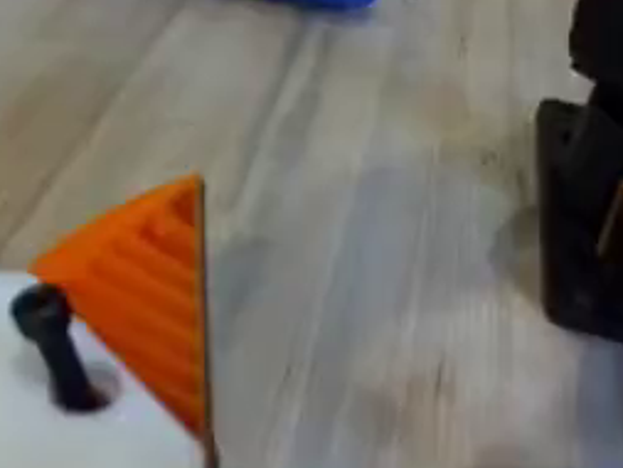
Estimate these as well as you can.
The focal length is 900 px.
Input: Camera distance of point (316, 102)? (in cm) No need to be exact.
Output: 54 cm, roughly.
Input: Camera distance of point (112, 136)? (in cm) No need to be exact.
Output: 48 cm, roughly.
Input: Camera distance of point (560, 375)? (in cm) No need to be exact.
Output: 41 cm, roughly.
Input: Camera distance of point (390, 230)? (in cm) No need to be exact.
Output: 46 cm, roughly.
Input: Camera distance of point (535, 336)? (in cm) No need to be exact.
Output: 43 cm, roughly.
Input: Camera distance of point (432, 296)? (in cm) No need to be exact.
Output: 43 cm, roughly.
